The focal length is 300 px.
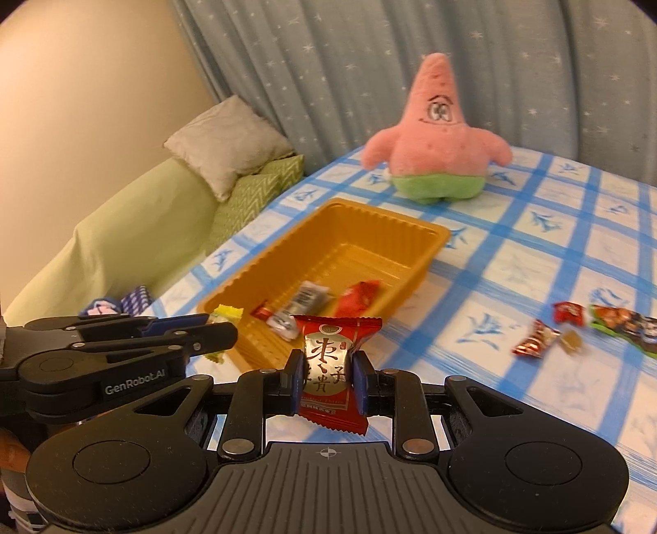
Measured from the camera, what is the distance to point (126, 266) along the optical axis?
1110mm

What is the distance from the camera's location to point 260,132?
120.3 cm

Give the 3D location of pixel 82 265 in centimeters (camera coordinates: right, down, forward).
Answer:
(-104.2, -8.3, 99.7)

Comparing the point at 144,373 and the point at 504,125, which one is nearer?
the point at 144,373

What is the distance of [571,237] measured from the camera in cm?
32.7

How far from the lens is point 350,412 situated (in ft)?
0.428

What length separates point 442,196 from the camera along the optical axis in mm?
442

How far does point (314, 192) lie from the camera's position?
25.27 inches

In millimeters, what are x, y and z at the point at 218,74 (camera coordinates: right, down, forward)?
(-535, -1027, 1181)

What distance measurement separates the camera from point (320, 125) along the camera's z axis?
108.3 cm

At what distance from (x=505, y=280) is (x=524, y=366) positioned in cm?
11.7

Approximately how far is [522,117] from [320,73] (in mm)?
649

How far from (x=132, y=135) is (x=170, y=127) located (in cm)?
20.4

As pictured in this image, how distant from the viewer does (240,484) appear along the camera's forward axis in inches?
1.81

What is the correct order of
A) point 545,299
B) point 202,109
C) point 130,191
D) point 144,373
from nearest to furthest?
point 144,373 → point 545,299 → point 130,191 → point 202,109

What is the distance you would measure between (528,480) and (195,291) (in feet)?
1.845

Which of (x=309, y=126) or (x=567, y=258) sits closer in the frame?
(x=567, y=258)

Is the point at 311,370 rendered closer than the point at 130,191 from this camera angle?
Yes

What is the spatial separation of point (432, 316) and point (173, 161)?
1303mm

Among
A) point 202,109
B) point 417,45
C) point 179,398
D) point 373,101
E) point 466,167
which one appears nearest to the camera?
point 179,398

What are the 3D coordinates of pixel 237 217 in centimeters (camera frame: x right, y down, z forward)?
(-33.1, -24.5, 107.8)

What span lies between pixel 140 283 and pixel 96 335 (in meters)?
1.224

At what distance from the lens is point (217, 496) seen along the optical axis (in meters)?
0.042
